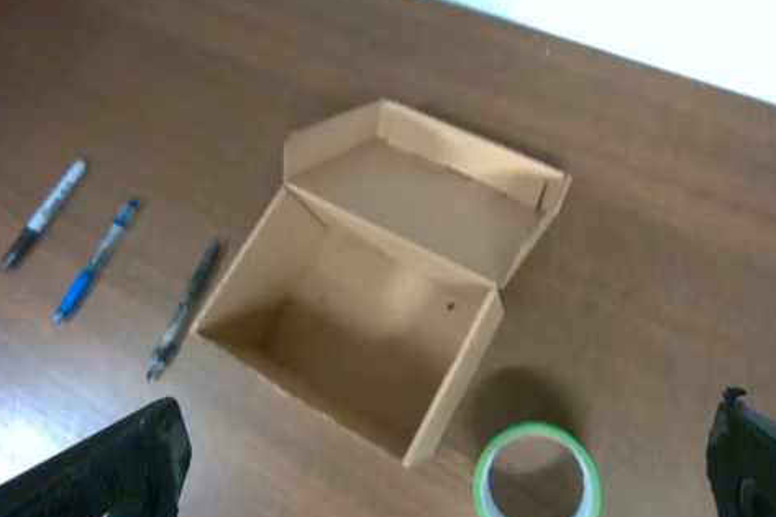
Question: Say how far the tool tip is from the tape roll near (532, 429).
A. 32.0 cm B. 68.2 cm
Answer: A

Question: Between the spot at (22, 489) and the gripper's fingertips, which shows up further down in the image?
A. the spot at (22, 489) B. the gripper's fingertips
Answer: A

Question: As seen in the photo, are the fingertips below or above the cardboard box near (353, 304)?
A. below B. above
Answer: A

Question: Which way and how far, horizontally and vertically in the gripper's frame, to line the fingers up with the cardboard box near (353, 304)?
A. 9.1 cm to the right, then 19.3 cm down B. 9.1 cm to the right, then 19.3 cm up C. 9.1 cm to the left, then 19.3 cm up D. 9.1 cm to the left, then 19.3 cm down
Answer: D

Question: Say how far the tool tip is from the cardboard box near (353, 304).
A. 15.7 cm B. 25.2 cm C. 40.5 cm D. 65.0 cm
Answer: C

